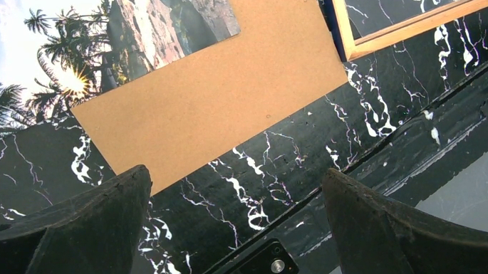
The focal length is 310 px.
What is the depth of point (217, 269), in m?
0.41
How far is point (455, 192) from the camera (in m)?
0.48
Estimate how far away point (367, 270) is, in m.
0.10
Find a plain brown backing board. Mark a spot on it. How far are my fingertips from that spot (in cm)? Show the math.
Where the fingertips would meet: at (235, 172), depth ≈ 14.9 cm
Plain brown backing board: at (175, 118), depth ≈ 35.3 cm
Forward = object depth - fingertip depth = 35.3 - 14.9 = 20.4 cm
Right of the fingertips ≈ -7.2 cm
Down from the fingertips ≈ -3.7 cm
Distance = √(forward² + right² + down²) = √(20.4² + (-7.2)² + (-3.7)²) = 21.9 cm
